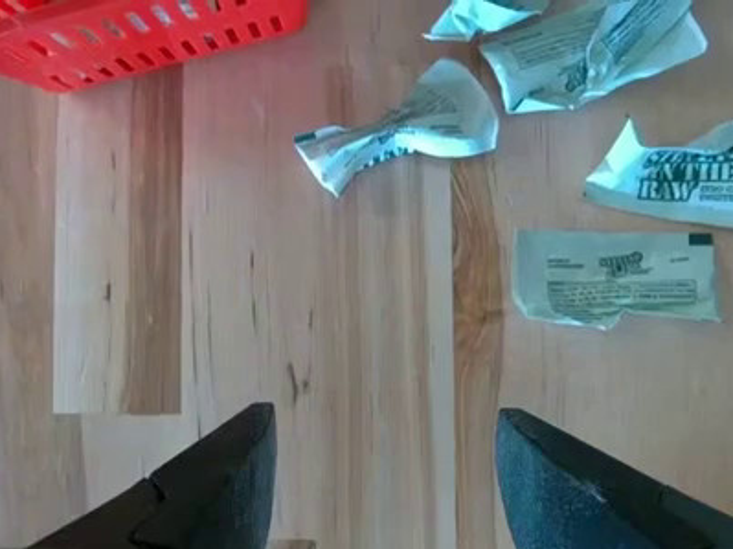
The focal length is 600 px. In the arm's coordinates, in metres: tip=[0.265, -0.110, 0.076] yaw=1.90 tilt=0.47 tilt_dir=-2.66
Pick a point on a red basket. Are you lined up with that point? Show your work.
Red basket: at (65, 44)
Spot straight below the gripper: (393, 425)
Error right in the picture ~ -0.088 m
Error up in the picture ~ 0.104 m
Picture right, in the arm's axes = (cos(yaw), sin(yaw)) = (cos(1.90), sin(1.90)) = (-0.323, 0.946)
Picture up, in the arm's axes = (-sin(yaw), cos(yaw)) = (-0.946, -0.323)
Move = error right * picture right + error up * picture up = -0.088 * (-0.323, 0.946) + 0.104 * (-0.946, -0.323) = (-0.070, -0.117) m
Target = tip + move = (0.265, -0.110) + (-0.070, -0.117) = (0.195, -0.227) m
Distance to move = sqrt((-0.070)**2 + (-0.117)**2) = 0.136 m
Lined up (within 0.02 m)? 0.136 >= 0.02, so no
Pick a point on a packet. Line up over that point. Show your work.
Packet: at (726, 182)
Spot straight below the gripper: (393, 425)
Error right in the picture ~ 0.101 m
Error up in the picture ~ 0.073 m
Picture right, in the arm's axes = (cos(yaw), sin(yaw)) = (cos(1.90), sin(1.90)) = (-0.323, 0.946)
Picture up, in the arm's axes = (-sin(yaw), cos(yaw)) = (-0.946, -0.323)
Move = error right * picture right + error up * picture up = 0.101 * (-0.323, 0.946) + 0.073 * (-0.946, -0.323) = (-0.102, 0.072) m
Target = tip + move = (0.265, -0.110) + (-0.102, 0.072) = (0.163, -0.038) m
Distance to move = sqrt((-0.102)**2 + 0.072**2) = 0.125 m
Lined up already (within 0.02 m)? 0.125 >= 0.02, so no
